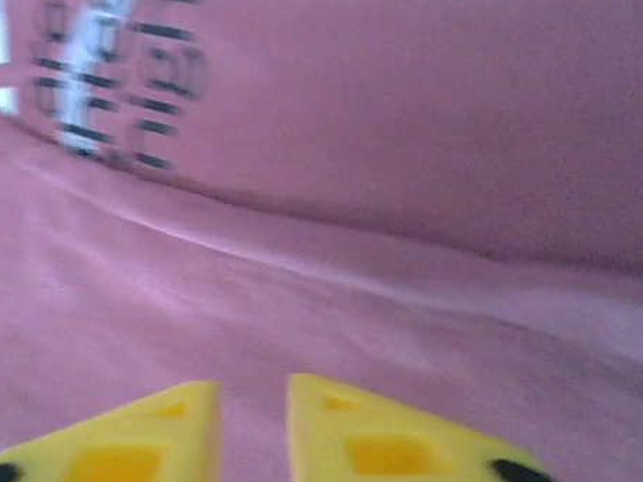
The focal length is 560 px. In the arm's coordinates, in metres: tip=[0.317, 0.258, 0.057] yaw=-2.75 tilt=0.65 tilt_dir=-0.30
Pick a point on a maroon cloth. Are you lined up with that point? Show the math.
Maroon cloth: pixel (451, 42)
Spot straight below the gripper: (340, 340)
Error right in the picture ≈ 0.025 m
Error up in the picture ≈ 0.064 m
Picture right, in the arm's axes = (cos(yaw), sin(yaw)) = (cos(-2.75), sin(-2.75)) = (-0.924, -0.382)
Picture up, in the arm's axes = (-sin(yaw), cos(yaw)) = (0.382, -0.924)
Move = error right · picture right + error up · picture up = 0.025 · (-0.924, -0.382) + 0.064 · (0.382, -0.924) = (0.001, -0.069) m
Target = tip + move = (0.317, 0.258) + (0.001, -0.069) = (0.318, 0.189) m
Length of the move = √(0.001² + (-0.069)²) = 0.069 m
Lined up (within 0.02 m)? 0.069 ≥ 0.02, so no
